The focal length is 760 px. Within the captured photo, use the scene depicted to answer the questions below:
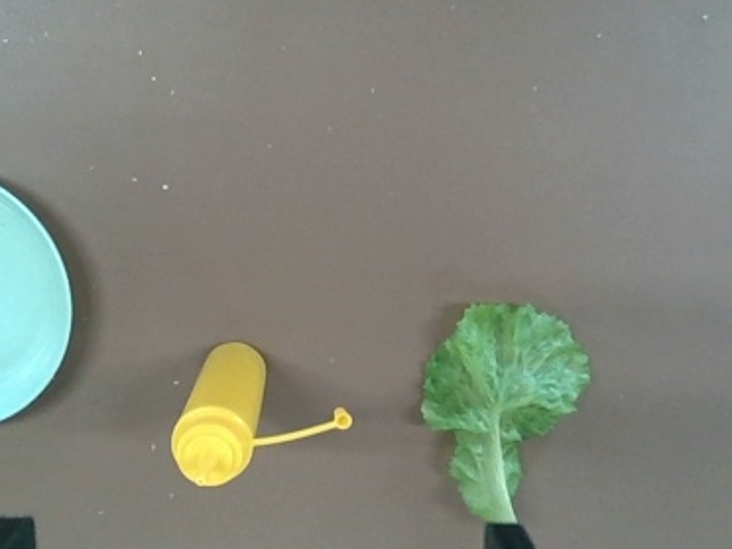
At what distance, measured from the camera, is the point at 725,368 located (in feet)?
1.914

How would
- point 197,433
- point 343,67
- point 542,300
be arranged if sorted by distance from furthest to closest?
1. point 542,300
2. point 343,67
3. point 197,433

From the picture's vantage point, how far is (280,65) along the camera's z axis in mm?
530

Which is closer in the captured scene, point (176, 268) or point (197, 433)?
point (197, 433)

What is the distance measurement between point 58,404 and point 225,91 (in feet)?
0.892

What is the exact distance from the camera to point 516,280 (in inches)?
22.28

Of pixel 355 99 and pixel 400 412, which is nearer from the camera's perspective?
pixel 355 99

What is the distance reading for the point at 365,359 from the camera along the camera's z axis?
0.574 meters

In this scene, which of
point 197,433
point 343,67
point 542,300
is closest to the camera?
point 197,433

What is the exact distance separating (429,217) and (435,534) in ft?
0.821

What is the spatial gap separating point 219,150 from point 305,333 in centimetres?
14.9

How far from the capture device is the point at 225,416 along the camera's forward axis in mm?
433

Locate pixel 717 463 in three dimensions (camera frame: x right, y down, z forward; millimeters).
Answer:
(267, 144, 598)

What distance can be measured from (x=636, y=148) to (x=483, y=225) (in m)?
0.120

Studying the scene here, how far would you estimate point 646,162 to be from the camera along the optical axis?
1.809ft

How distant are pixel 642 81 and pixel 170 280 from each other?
0.366 meters

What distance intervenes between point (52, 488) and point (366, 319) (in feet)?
0.933

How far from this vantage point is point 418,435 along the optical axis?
1.928ft

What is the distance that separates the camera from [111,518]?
595mm

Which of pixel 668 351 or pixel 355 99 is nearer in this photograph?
pixel 355 99

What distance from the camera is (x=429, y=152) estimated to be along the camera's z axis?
54.5cm

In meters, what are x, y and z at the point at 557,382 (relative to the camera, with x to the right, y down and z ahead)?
(0.138, 0.078, 0.562)

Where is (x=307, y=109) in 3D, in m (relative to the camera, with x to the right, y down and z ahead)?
(-0.042, -0.117, 0.537)
